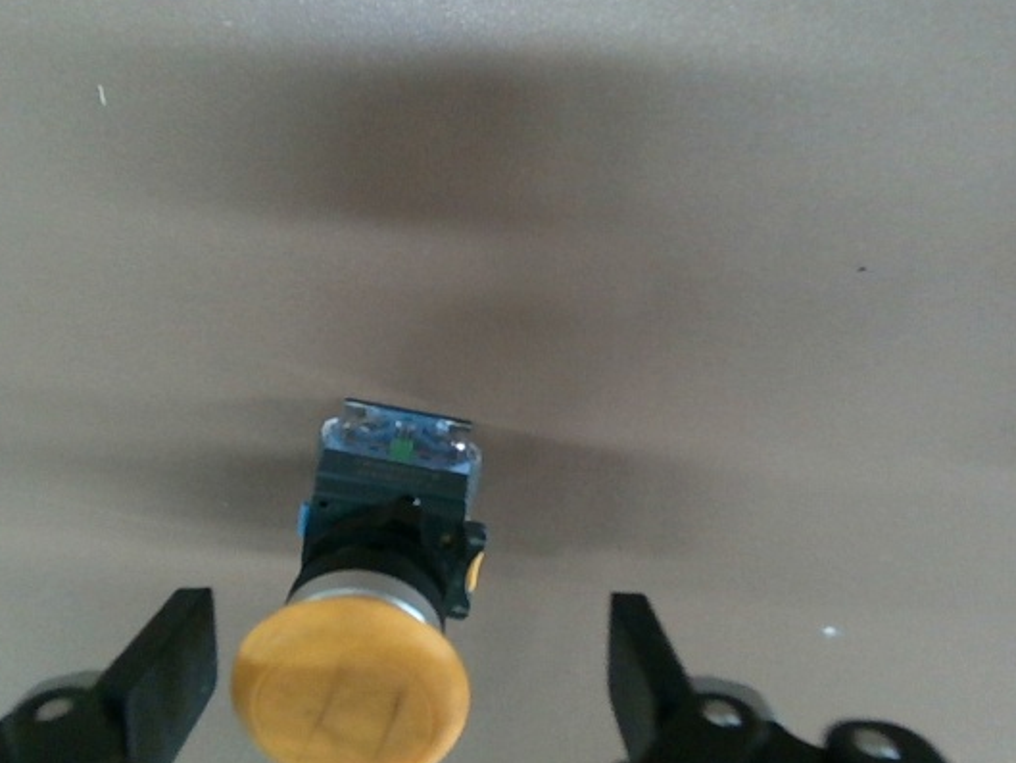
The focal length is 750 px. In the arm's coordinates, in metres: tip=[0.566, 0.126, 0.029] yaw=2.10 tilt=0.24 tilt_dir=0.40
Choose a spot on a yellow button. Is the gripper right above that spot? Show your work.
Yellow button: pixel (350, 690)
Spot straight below the gripper: (418, 617)
Error right in the picture ≈ -0.007 m
Error up in the picture ≈ 0.024 m, after correcting for the viewing angle (in raw pixels, the point is below the landing spot)
Picture right, in the arm's axes = (cos(yaw), sin(yaw)) = (cos(2.10), sin(2.10)) = (-0.505, 0.863)
Picture up, in the arm's axes = (-sin(yaw), cos(yaw)) = (-0.863, -0.505)
Move = error right * picture right + error up * picture up = -0.007 * (-0.505, 0.863) + 0.024 * (-0.863, -0.505) = (-0.017, -0.018) m
New position = tip + move = (0.566, 0.126) + (-0.017, -0.018) = (0.549, 0.108) m
Distance to move = sqrt((-0.017)^2 + (-0.018)^2) = 0.025 m
Lined up (within 0.02 m)? 0.025 >= 0.02, so no
